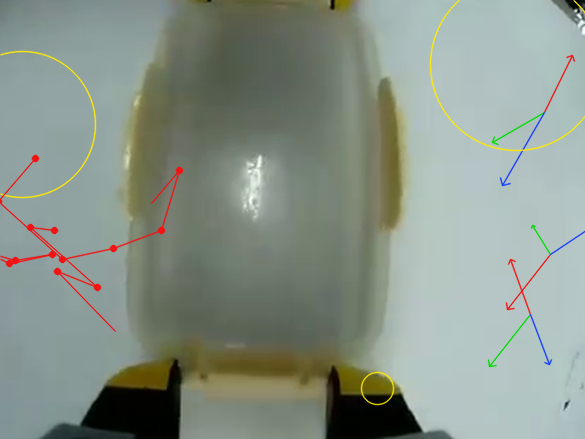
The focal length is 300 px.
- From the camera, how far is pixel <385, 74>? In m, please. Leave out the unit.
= 0.139
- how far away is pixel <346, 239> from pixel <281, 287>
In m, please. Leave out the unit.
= 0.034
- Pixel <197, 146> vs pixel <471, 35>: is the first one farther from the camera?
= No
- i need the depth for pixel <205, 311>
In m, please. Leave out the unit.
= 0.114
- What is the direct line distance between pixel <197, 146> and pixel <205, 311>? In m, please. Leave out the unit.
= 0.070
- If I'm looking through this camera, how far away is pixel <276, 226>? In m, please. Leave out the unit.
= 0.120
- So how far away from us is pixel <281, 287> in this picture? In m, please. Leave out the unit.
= 0.119
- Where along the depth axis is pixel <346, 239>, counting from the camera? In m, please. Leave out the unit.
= 0.125
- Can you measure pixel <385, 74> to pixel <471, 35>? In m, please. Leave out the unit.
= 0.101
